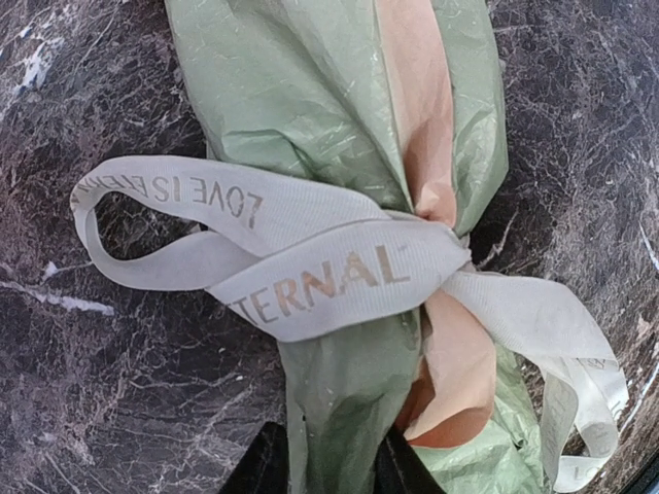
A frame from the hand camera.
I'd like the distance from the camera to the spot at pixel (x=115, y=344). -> 5.4 in, roughly.
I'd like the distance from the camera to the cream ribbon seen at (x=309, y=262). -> 3.1 in, roughly.
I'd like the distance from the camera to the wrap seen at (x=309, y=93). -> 3.3 in, roughly.
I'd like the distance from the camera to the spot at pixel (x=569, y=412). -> 3.5 in, roughly.
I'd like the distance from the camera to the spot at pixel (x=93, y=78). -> 5.2 in, roughly.
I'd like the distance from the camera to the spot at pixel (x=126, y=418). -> 5.5 in, roughly.
